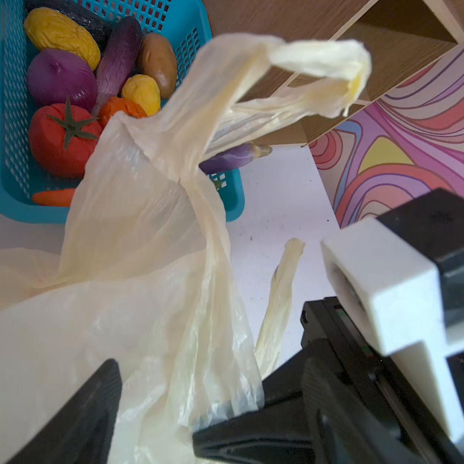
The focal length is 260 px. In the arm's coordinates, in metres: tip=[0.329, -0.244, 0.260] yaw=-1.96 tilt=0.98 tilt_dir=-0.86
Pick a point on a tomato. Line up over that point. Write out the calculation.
Tomato: pixel (63, 128)
Where the gripper would land: (81, 351)
Gap right in the picture ≈ -0.062 m
Gap up in the picture ≈ 0.207 m
Picture right, in the arm's axes = (cos(yaw), sin(yaw)) = (cos(-1.96), sin(-1.96)) = (-0.379, -0.925)
Picture up, in the arm's axes = (-sin(yaw), cos(yaw)) = (0.925, -0.379)
Move = gap right × picture right + gap up × picture up = -0.062 × (-0.379, -0.925) + 0.207 × (0.925, -0.379) = (0.215, -0.021) m
Goal = tip + move = (0.329, -0.244) + (0.215, -0.021) = (0.544, -0.265) m
Length of the move = √(0.215² + (-0.021)²) = 0.216 m
Lined up already (within 0.02 m)? 0.216 ≥ 0.02, so no
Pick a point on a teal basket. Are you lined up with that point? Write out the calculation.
Teal basket: pixel (12, 178)
Where the gripper would land: (81, 351)
Gap right in the picture ≈ -0.091 m
Gap up in the picture ≈ 0.135 m
Picture right, in the arm's axes = (cos(yaw), sin(yaw)) = (cos(-1.96), sin(-1.96)) = (-0.379, -0.925)
Picture up, in the arm's axes = (-sin(yaw), cos(yaw)) = (0.925, -0.379)
Move = gap right × picture right + gap up × picture up = -0.091 × (-0.379, -0.925) + 0.135 × (0.925, -0.379) = (0.159, 0.033) m
Goal = tip + move = (0.329, -0.244) + (0.159, 0.033) = (0.488, -0.211) m
Length of the move = √(0.159² + 0.033²) = 0.162 m
Lined up (within 0.02 m)? 0.162 ≥ 0.02, so no
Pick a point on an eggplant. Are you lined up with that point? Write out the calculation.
Eggplant: pixel (82, 15)
Where the gripper would land: (81, 351)
Gap right in the picture ≈ -0.073 m
Gap up in the picture ≈ 0.396 m
Picture right, in the arm's axes = (cos(yaw), sin(yaw)) = (cos(-1.96), sin(-1.96)) = (-0.379, -0.925)
Picture up, in the arm's axes = (-sin(yaw), cos(yaw)) = (0.925, -0.379)
Move = gap right × picture right + gap up × picture up = -0.073 × (-0.379, -0.925) + 0.396 × (0.925, -0.379) = (0.394, -0.083) m
Goal = tip + move = (0.329, -0.244) + (0.394, -0.083) = (0.723, -0.327) m
Length of the move = √(0.394² + (-0.083)²) = 0.403 m
Lined up (within 0.02 m)? 0.403 ≥ 0.02, so no
